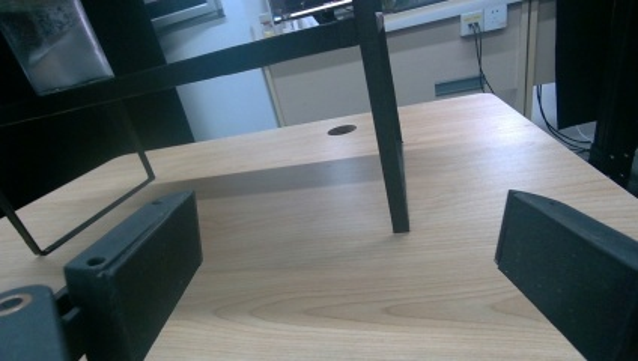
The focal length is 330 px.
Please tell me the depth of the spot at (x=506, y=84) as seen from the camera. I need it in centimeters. 149.1 centimeters
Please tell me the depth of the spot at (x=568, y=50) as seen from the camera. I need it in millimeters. 1179 millimeters
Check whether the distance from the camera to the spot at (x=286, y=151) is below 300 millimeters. nope
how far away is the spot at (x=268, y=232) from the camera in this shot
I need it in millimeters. 283 millimeters
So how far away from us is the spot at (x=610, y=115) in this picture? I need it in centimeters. 113.7 centimeters
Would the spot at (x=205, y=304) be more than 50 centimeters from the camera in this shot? nope
